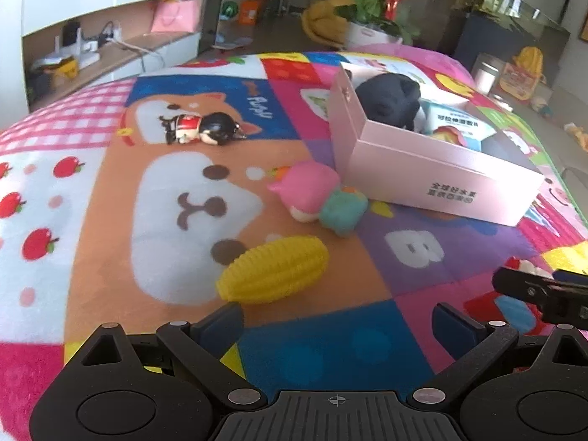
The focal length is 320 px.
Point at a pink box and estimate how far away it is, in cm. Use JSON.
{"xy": [389, 163], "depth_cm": 24.2}
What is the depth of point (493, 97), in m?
0.894
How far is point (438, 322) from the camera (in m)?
0.127
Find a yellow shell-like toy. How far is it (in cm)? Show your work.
Location: (275, 269)
Endpoints: (263, 244), (282, 297)
Size in pixels = sqrt((282 - 263)^2 + (297 - 244)^2) = 56 px
Physical size: about 3.0 cm
Distance from the camera = focal length * physical size / size in pixels = 320 * 3.0 / 56 = 17.1 cm
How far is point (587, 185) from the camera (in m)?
1.007
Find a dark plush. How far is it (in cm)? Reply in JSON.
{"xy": [387, 97], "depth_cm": 33.2}
